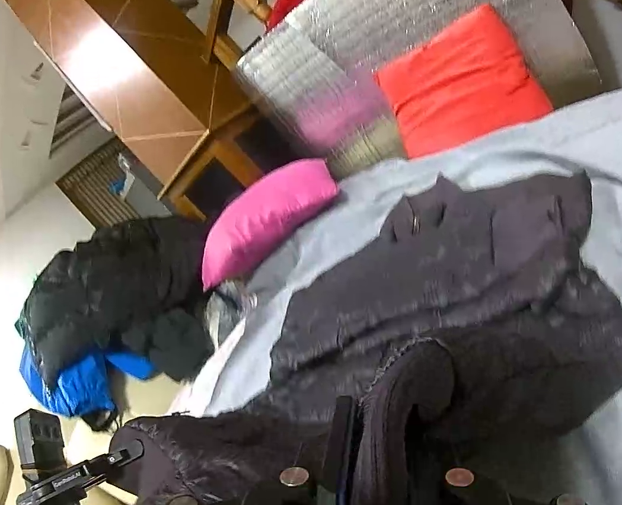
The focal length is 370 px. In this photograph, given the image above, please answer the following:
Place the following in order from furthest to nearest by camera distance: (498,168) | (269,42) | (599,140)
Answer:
(269,42) → (498,168) → (599,140)

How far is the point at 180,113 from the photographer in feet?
3.685

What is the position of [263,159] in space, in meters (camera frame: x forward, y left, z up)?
(1.244, 0.171, 0.327)

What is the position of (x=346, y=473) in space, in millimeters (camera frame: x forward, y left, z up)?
(75, -7, -52)

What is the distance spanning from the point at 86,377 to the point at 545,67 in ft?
4.728

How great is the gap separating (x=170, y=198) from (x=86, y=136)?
4.143 m

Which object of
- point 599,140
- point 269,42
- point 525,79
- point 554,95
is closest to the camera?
point 599,140

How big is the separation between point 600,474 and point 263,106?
131.0 centimetres

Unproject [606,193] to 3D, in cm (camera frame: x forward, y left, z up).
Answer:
(33.1, -34.8, 8.9)

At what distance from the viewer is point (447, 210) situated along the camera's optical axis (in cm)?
53.9

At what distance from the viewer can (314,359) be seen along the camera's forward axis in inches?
18.50

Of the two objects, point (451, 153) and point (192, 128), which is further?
point (192, 128)

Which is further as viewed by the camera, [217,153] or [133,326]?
[217,153]

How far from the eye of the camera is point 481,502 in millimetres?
57

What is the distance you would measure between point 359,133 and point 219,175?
494 mm

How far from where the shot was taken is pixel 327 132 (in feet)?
4.023

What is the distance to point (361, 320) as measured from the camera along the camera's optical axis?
0.431 m

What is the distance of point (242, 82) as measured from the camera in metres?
1.169

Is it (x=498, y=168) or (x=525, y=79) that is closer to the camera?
(x=498, y=168)

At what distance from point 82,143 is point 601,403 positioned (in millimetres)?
5534

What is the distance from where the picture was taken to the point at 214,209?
53.33 inches

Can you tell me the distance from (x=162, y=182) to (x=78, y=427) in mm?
938

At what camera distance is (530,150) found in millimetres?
485
